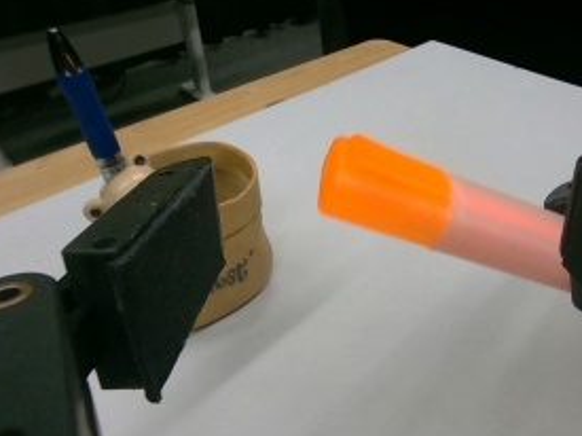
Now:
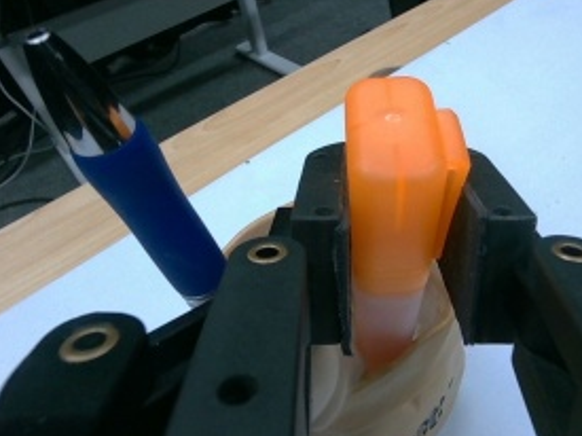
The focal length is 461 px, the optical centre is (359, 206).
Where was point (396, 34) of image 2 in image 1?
[297, 77]
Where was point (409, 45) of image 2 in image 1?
[304, 85]
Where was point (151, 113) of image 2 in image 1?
hidden
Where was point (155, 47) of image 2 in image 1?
[100, 78]
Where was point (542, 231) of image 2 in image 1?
hidden
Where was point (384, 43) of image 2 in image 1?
[285, 82]
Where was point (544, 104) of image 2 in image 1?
[382, 129]
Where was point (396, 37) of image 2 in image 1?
[296, 79]
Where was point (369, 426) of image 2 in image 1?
hidden
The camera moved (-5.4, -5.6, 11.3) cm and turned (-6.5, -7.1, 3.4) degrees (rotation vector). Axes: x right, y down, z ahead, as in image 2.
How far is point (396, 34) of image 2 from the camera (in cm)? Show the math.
In image 1: (297, 77)
Lens distortion: small
With the camera's turn undone = (297, 77) rotated by (6.5, 7.1, -3.4) degrees = (344, 23)
Shift in x = 344 − 396 = -52 px
Pixels from centre = 344 − 359 = -15 px
Depth = (focal length × move right − pixels from centre × move ahead) / shift = (461 × (-5.4) − (-15) × 11.3) / (-52) = (-2489.4 − (-169.5)) / (-52) = -2319.9 / (-52) = 44.6 cm
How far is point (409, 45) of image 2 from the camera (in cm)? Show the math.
In image 1: (304, 85)
Lens distortion: small
With the camera's turn undone = (304, 85) rotated by (6.5, 7.1, -3.4) degrees = (352, 30)
Shift in x = 352 − 409 = -57 px
Pixels from centre = 352 − 359 = -7 px
Depth = (focal length × move right − pixels from centre × move ahead) / shift = (461 × (-5.4) − (-7) × 11.3) / (-57) = (-2489.4 − (-79.1)) / (-57) = -2410.3 / (-57) = 42.3 cm
